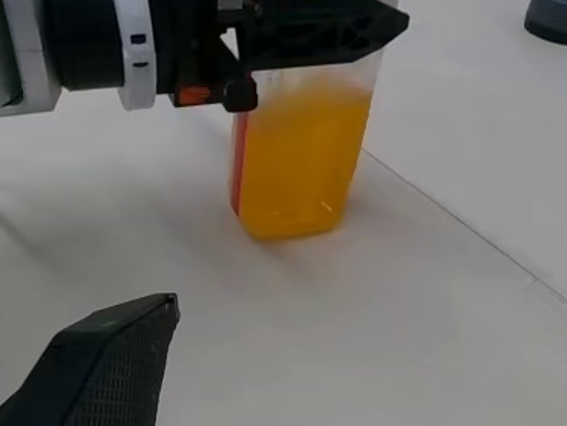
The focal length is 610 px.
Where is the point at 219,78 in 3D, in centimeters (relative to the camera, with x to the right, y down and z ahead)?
(-2.3, -5.0, 23.2)

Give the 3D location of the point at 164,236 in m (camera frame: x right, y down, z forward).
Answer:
(-0.055, 0.012, 0.286)

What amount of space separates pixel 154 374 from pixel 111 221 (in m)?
0.213

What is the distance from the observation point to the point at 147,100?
23.2 cm

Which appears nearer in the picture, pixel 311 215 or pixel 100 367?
pixel 100 367

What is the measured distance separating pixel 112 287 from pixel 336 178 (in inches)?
4.50

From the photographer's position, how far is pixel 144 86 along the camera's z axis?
0.743ft

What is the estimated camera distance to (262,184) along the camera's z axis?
28.1cm

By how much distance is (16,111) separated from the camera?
220 millimetres

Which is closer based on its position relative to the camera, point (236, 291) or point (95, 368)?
point (95, 368)

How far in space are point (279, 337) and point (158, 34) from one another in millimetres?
123

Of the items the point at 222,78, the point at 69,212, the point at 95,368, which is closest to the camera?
the point at 95,368

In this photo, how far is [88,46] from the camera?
216mm

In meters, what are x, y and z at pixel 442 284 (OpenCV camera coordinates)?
(0.074, 0.033, 0.275)

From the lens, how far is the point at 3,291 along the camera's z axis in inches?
9.94

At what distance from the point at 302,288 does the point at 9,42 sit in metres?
0.146

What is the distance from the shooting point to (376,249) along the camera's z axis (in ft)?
0.955

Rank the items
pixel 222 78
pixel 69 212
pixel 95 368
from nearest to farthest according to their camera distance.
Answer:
pixel 95 368, pixel 222 78, pixel 69 212

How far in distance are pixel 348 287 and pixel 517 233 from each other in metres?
0.104

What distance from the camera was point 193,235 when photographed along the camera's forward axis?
289mm

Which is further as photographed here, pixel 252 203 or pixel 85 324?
pixel 252 203

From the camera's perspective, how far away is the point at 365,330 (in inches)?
9.82

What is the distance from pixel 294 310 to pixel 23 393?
193mm
